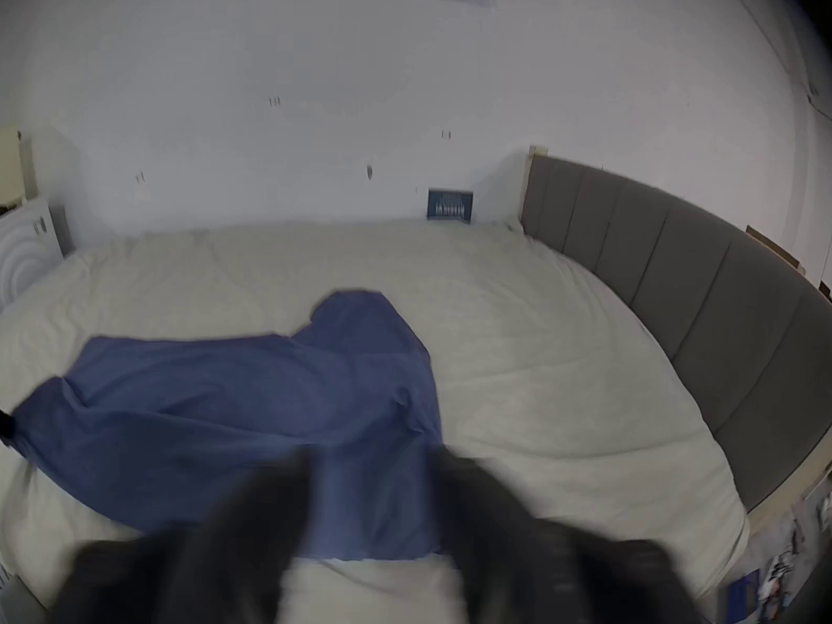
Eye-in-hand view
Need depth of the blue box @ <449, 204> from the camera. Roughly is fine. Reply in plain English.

Roughly 107 centimetres.

